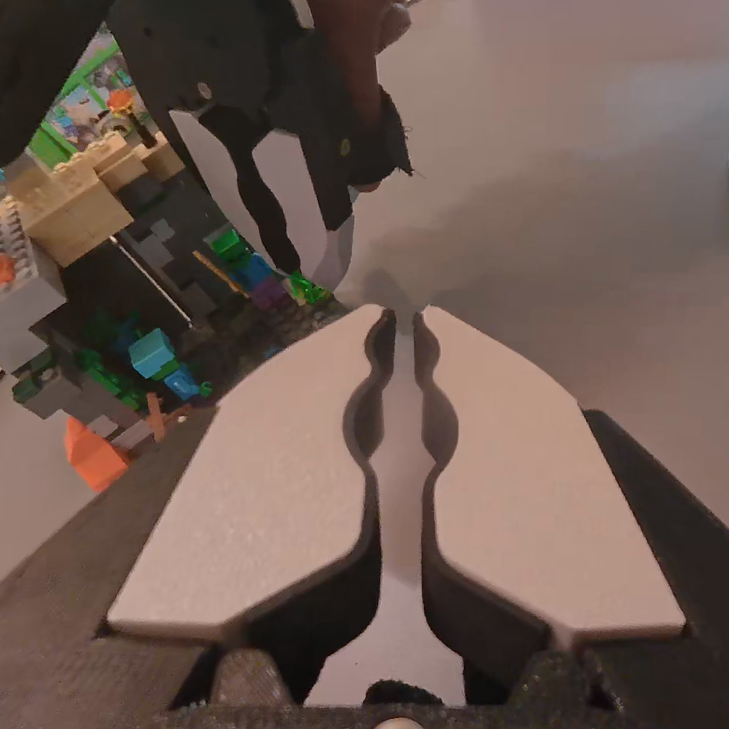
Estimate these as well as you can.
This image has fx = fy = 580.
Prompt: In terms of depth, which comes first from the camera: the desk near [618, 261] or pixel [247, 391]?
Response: pixel [247, 391]

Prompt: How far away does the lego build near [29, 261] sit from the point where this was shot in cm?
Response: 20.6

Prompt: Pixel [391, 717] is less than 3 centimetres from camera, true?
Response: No

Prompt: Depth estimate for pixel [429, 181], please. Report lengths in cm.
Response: 31.9

